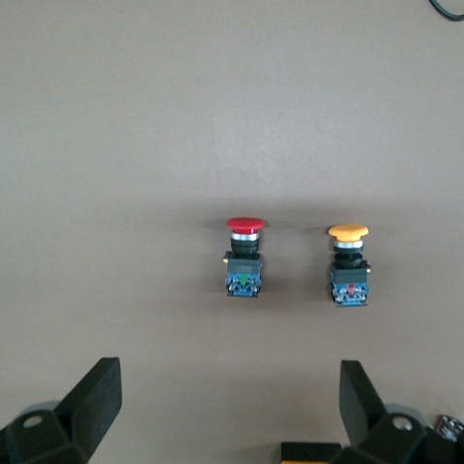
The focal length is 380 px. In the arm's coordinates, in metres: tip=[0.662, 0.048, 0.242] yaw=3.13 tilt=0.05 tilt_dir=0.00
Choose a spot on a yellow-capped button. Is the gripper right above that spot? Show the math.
Yellow-capped button: at (345, 232)
Going straight down, the gripper lands at: (257, 268)
Offset right in the picture: about 0.088 m
Offset up in the picture: about 0.036 m
Picture right, in the arm's axes = (cos(yaw), sin(yaw)) = (cos(3.13), sin(3.13)) = (-1.000, 0.012)
Picture up, in the arm's axes = (-sin(yaw), cos(yaw)) = (-0.012, -1.000)
Move = offset right * picture right + offset up * picture up = 0.088 * (-1.000, 0.012) + 0.036 * (-0.012, -1.000) = (-0.088, -0.035) m
Target = tip + move = (0.662, 0.048) + (-0.088, -0.035) = (0.574, 0.013) m
Length of the move = sqrt((-0.088)^2 + (-0.035)^2) = 0.095 m
Lined up (within 0.02 m)? 0.095 >= 0.02, so no
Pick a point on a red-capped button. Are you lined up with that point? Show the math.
Red-capped button: at (246, 226)
Going straight down, the gripper lands at: (257, 268)
Offset right in the picture: about -0.008 m
Offset up in the picture: about 0.043 m
Picture right, in the arm's axes = (cos(yaw), sin(yaw)) = (cos(3.13), sin(3.13)) = (-1.000, 0.012)
Picture up, in the arm's axes = (-sin(yaw), cos(yaw)) = (-0.012, -1.000)
Move = offset right * picture right + offset up * picture up = -0.008 * (-1.000, 0.012) + 0.043 * (-0.012, -1.000) = (0.007, -0.043) m
Target = tip + move = (0.662, 0.048) + (0.007, -0.043) = (0.669, 0.005) m
Length of the move = sqrt(0.007^2 + (-0.043)^2) = 0.044 m
Lined up (within 0.02 m)? 0.044 >= 0.02, so no
